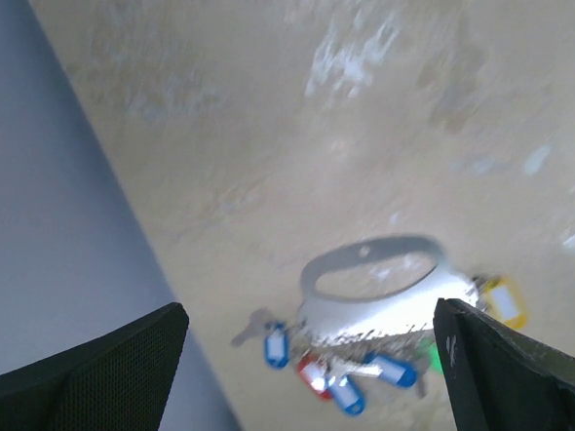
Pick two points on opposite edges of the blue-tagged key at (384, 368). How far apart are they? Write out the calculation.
True size: about 4.6 cm
Edge pixels: (365, 362), (416, 378)
Apparent size = sqrt((416 - 365)^2 + (378 - 362)^2) = 53 px
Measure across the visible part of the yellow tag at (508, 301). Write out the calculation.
True size: about 2.6 cm
Edge pixels: (490, 311), (520, 295)
Apparent size = sqrt((520 - 490)^2 + (311 - 295)^2) = 34 px
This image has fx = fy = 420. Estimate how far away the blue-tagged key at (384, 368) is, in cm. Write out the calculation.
Distance from the camera = focal length * true size / apparent size = 420 * 4.6 / 53 = 36.5 cm
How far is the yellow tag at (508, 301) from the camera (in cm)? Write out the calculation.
Distance from the camera = focal length * true size / apparent size = 420 * 2.6 / 34 = 32.1 cm
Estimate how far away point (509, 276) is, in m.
0.33
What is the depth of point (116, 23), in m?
0.33
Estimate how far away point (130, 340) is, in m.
0.10
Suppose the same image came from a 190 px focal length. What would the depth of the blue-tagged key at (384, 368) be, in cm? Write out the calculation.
Distance from the camera = focal length * true size / apparent size = 190 * 4.6 / 53 = 16.5 cm
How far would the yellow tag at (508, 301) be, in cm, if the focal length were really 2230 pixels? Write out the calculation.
Distance from the camera = focal length * true size / apparent size = 2230 * 2.6 / 34 = 170.5 cm
